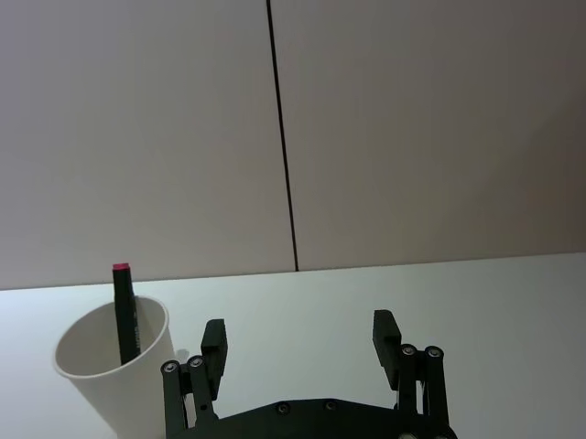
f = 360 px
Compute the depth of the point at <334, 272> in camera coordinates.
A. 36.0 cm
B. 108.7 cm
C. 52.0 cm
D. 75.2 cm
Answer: C.
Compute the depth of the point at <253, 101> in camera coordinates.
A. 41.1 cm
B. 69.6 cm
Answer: A.
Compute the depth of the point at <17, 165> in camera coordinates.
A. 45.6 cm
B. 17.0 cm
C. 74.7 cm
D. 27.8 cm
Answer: A.
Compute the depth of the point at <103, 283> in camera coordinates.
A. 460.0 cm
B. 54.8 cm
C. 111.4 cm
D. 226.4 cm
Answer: B.
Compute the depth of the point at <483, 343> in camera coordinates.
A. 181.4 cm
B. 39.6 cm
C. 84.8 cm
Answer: B.
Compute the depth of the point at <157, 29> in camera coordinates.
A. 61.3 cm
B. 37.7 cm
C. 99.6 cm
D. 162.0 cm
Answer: B.
